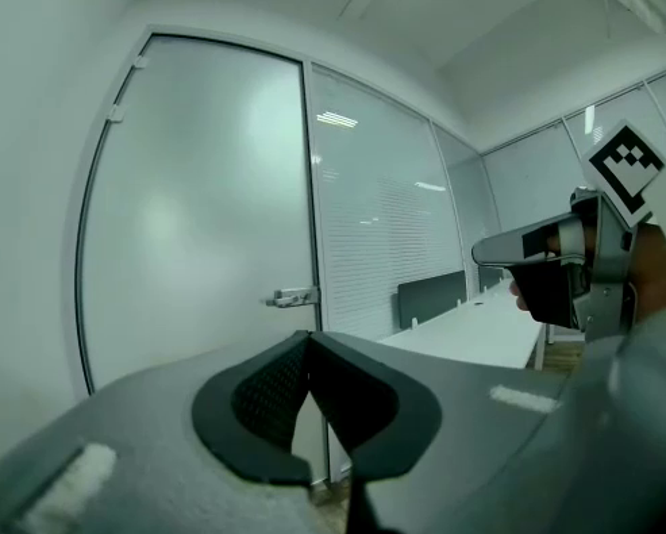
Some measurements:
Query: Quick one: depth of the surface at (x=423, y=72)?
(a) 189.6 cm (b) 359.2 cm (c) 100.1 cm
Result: (a) 189.6 cm
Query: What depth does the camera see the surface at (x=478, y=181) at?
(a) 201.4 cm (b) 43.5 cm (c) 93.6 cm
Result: (a) 201.4 cm
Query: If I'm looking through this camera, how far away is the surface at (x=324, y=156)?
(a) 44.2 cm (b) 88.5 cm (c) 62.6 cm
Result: (b) 88.5 cm
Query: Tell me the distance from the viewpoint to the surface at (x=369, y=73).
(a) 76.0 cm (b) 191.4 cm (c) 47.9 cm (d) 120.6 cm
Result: (d) 120.6 cm
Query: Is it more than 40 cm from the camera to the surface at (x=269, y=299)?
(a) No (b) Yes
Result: (b) Yes
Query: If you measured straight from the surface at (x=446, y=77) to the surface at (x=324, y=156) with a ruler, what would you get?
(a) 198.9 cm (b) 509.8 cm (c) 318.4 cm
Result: (c) 318.4 cm
